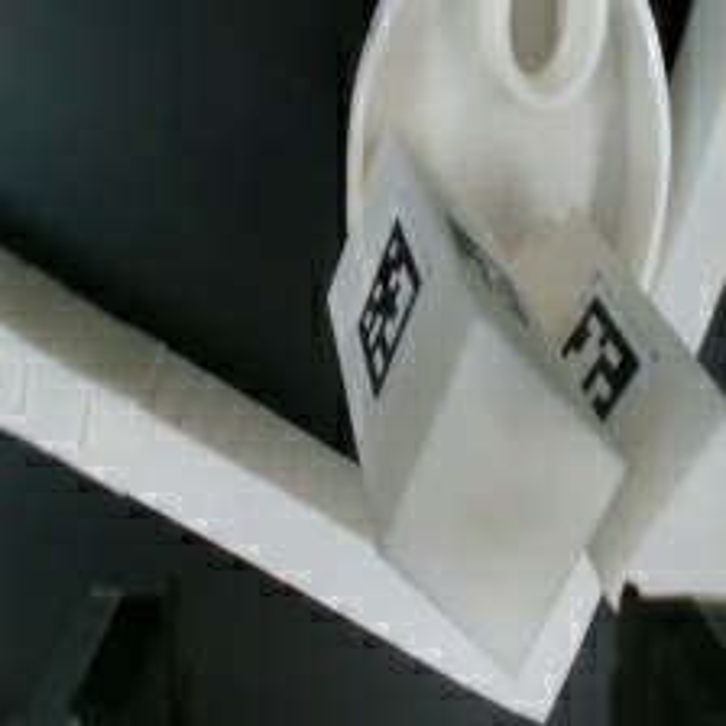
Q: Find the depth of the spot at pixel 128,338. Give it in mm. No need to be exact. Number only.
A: 192
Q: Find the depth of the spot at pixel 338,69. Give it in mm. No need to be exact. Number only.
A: 179
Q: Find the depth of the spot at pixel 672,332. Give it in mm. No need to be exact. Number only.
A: 125
